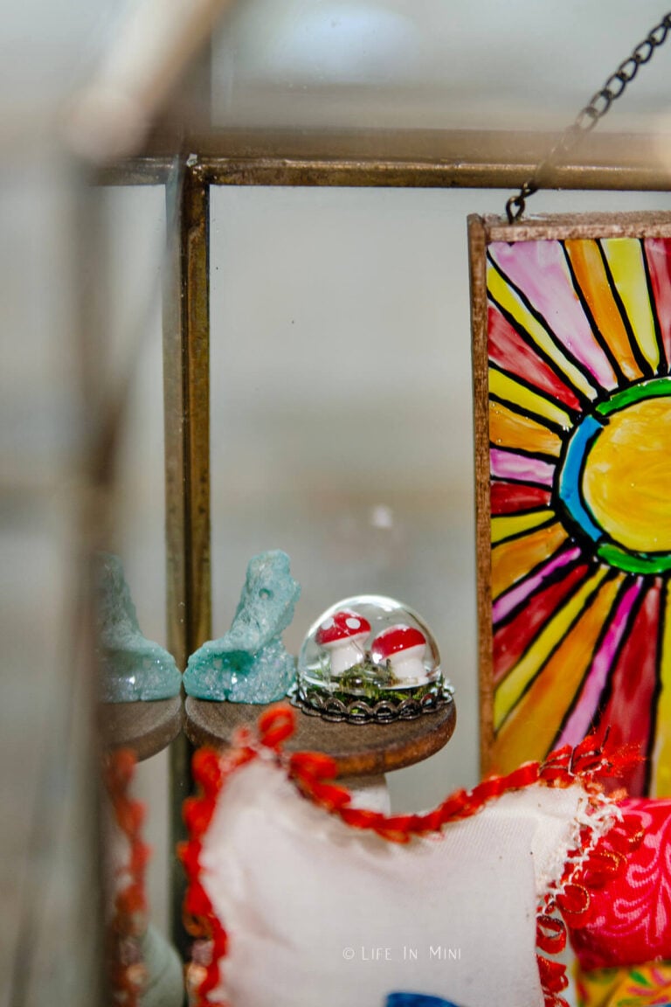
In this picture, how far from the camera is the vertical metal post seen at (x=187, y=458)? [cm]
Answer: 12.5 centimetres
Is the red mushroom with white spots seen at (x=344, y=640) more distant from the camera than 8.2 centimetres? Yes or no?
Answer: yes
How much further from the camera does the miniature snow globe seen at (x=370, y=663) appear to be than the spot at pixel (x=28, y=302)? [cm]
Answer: 4.5 centimetres
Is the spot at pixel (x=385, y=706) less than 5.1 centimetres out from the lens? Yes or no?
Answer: no
